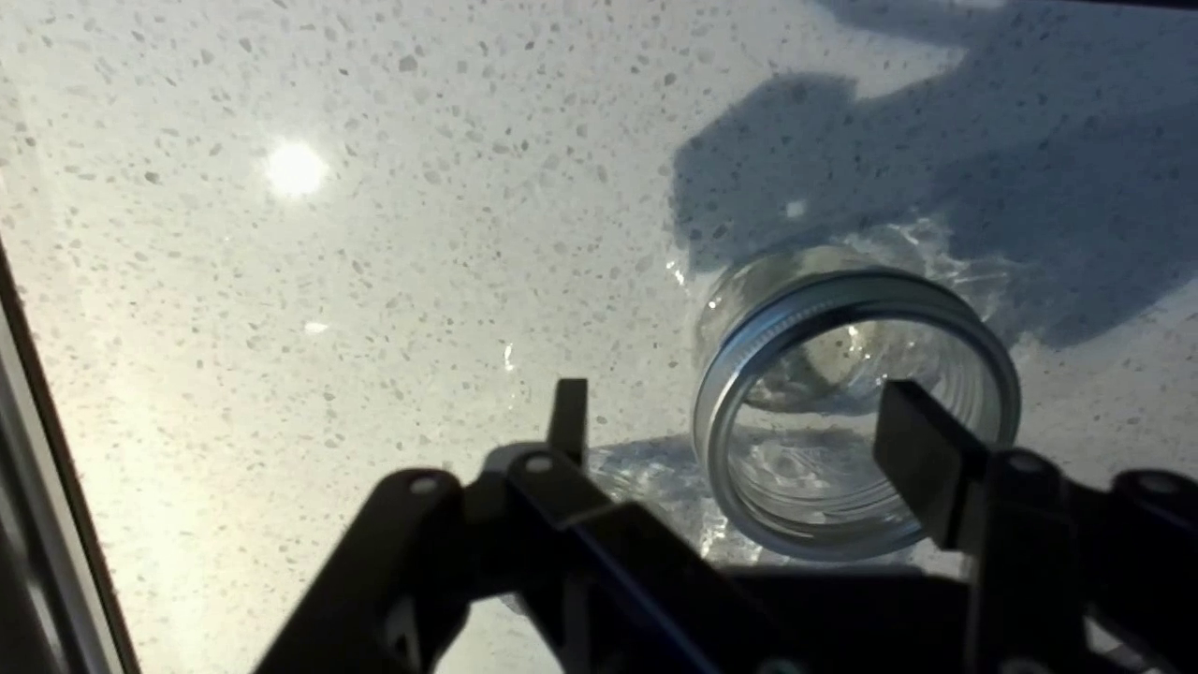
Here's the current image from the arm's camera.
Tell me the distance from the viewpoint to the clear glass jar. 27.1 cm.
